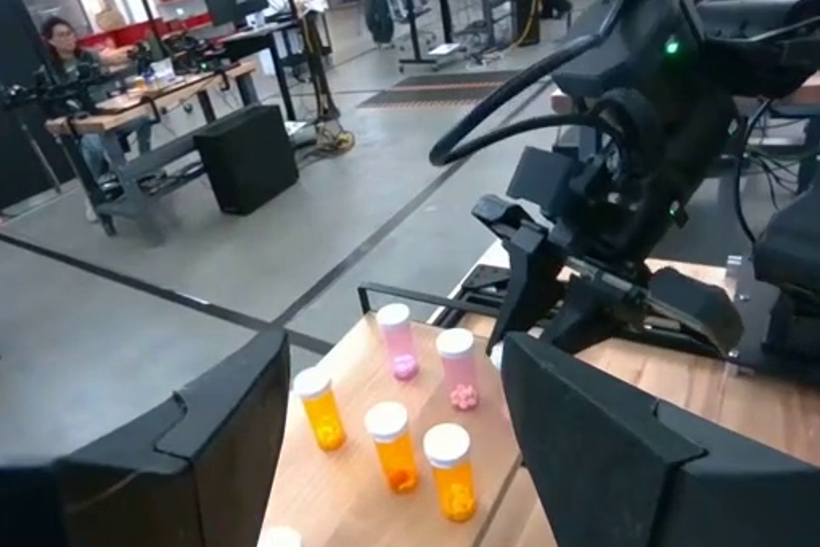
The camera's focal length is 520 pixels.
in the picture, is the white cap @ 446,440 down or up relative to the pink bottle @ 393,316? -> down
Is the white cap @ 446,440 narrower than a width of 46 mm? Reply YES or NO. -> YES
